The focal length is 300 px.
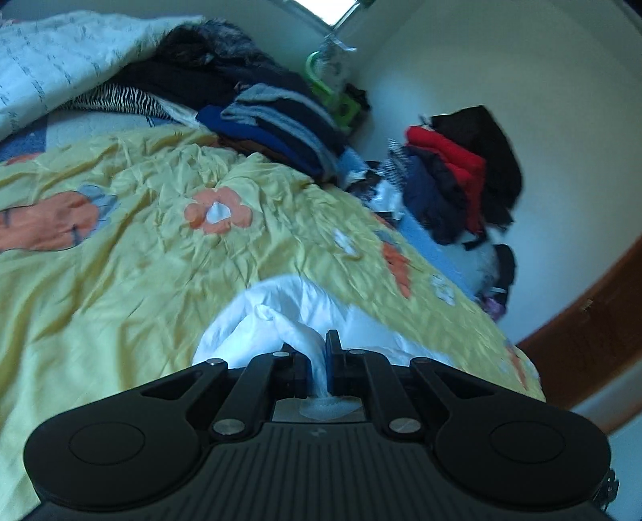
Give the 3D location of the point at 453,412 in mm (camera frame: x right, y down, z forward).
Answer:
(33, 35, 61)

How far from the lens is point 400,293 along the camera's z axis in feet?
1.785

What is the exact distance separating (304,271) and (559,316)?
7.498 feet

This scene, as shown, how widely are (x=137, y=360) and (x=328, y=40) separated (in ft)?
6.735

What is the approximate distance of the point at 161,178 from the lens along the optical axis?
0.368 m

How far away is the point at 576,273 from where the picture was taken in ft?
5.210

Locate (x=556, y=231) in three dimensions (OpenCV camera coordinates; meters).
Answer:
(1.703, -0.241, 1.643)

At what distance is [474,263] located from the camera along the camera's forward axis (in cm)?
162.2

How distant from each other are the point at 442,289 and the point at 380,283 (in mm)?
271

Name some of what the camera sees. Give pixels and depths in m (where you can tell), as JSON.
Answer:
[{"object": "yellow flowered bedspread", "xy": [120, 249], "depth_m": 0.263}, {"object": "white crinkled garment", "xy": [281, 321]}, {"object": "wooden door", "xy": [594, 321]}, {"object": "white quilt", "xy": [60, 68]}]

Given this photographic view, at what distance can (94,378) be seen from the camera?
0.555 feet

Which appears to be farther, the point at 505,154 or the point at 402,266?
the point at 505,154

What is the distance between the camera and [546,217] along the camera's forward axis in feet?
5.490

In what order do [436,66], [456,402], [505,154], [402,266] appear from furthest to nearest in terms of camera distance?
1. [436,66]
2. [505,154]
3. [402,266]
4. [456,402]

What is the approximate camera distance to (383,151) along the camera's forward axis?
232.9cm

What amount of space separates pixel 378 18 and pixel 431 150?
1395mm

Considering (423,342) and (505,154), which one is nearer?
(423,342)

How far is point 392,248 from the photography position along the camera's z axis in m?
0.648
